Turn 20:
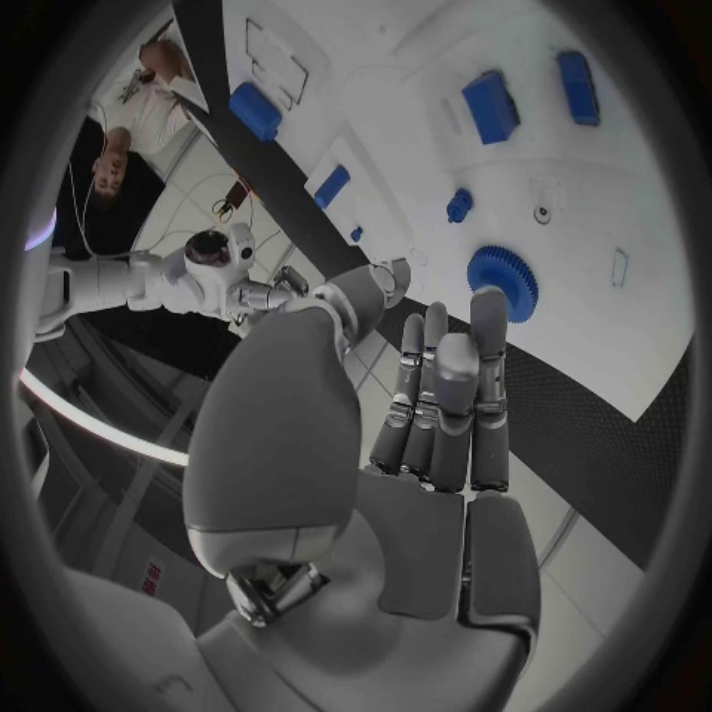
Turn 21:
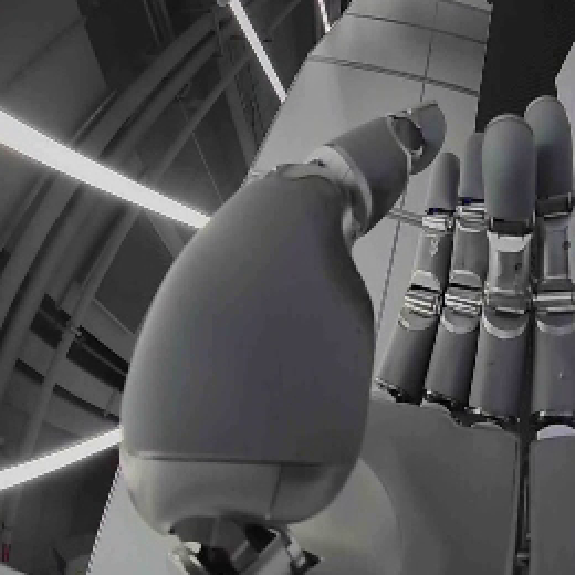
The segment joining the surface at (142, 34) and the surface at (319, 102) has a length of 69 in.
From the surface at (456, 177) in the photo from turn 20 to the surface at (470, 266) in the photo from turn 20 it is 2 in.
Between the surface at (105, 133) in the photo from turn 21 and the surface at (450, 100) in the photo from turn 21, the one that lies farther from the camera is the surface at (105, 133) in the photo from turn 21.
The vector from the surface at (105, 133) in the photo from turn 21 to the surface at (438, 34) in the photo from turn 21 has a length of 94 in.
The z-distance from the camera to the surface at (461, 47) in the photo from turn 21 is 61 in.
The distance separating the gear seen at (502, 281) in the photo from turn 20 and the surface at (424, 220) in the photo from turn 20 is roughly 3 in.
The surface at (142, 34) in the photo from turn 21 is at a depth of 83 in.
